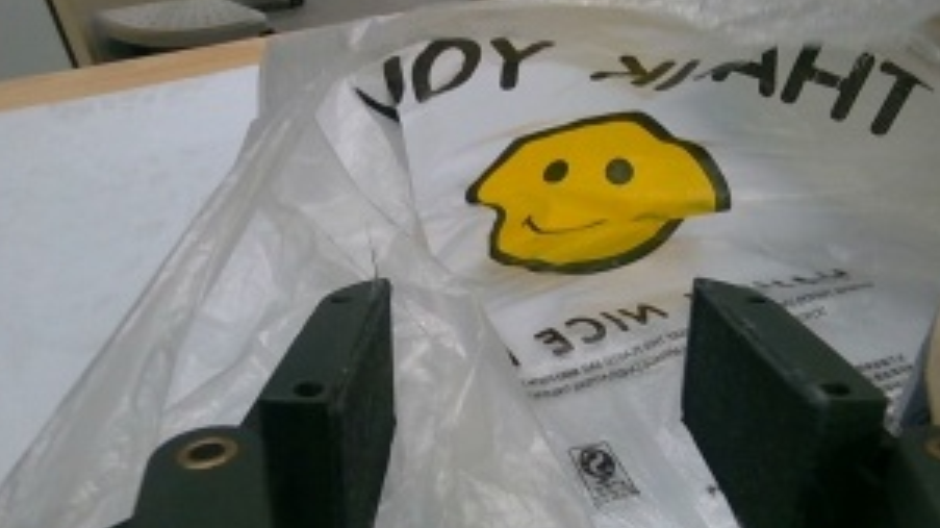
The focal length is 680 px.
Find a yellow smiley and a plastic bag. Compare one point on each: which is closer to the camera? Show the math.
Yellow smiley: at (598, 182), depth ≈ 28.2 cm
Plastic bag: at (891, 79), depth ≈ 23.6 cm
Compare the depths: 23.6 < 28.2
Closer to the camera: plastic bag
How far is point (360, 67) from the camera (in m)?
0.220
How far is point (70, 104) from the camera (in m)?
0.391
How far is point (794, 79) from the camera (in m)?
0.249
